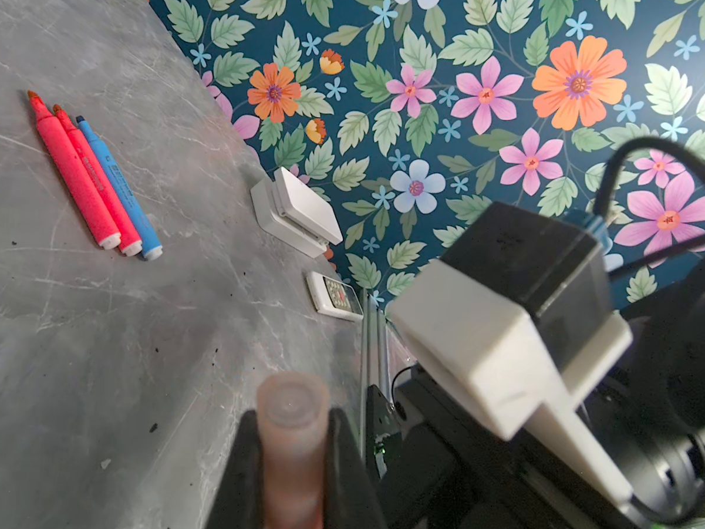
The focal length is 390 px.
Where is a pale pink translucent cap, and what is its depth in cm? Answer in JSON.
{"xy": [292, 393], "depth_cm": 8.4}
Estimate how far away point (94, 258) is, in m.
0.271
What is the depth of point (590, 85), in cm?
56.4
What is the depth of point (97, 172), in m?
0.292
